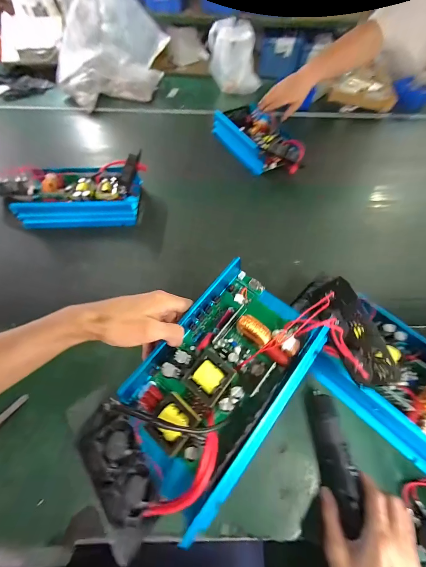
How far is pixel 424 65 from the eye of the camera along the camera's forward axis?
2.779 ft

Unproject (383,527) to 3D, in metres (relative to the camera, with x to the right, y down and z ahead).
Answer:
(0.189, 0.271, 0.274)

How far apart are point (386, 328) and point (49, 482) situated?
22.39 inches

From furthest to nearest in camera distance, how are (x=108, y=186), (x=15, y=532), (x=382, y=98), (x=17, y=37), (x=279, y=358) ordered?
(x=17, y=37) > (x=382, y=98) > (x=108, y=186) > (x=15, y=532) > (x=279, y=358)

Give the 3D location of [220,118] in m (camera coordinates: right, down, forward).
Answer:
(0.022, -0.504, 0.754)

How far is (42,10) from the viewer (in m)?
0.893

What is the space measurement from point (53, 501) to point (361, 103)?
1.275 m

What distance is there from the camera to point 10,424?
1.223ft

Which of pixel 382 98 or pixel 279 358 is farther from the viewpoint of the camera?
pixel 382 98

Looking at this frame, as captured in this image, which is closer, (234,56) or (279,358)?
(279,358)

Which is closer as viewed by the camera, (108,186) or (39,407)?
(39,407)

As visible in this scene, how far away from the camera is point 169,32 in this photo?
6.749ft

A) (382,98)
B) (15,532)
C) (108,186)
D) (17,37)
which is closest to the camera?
(15,532)

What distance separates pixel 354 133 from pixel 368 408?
3.135ft

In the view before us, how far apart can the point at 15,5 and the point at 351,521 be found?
1.693 m

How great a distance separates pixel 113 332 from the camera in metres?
0.255

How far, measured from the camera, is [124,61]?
0.877m

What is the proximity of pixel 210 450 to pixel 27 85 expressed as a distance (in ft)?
4.104

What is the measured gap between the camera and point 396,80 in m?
0.873

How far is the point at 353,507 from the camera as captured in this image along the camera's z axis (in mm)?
297

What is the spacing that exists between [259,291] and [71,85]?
959 millimetres

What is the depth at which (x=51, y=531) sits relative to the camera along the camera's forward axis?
33.6 cm

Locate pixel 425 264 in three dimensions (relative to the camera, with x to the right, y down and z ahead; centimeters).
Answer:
(107.4, -9.7, 125.0)
